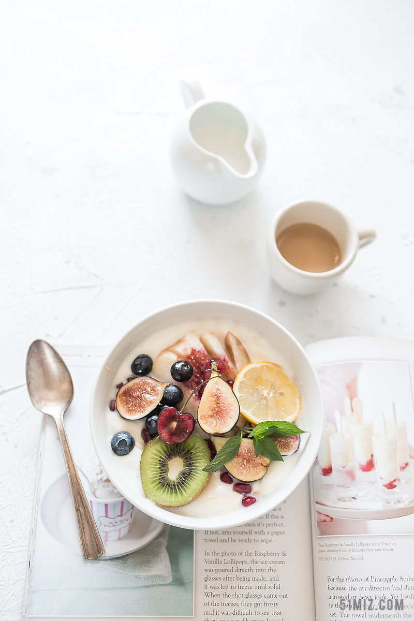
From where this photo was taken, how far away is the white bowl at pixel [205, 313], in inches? Approximately 16.9 inches
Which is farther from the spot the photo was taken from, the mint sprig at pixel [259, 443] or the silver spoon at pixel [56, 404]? The silver spoon
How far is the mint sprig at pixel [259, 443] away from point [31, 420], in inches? Approximately 7.8 inches
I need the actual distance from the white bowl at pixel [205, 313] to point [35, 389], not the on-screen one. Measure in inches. Approximately 6.0 inches
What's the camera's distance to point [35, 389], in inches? Approximately 17.6 inches
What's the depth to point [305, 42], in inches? Approximately 21.8 inches
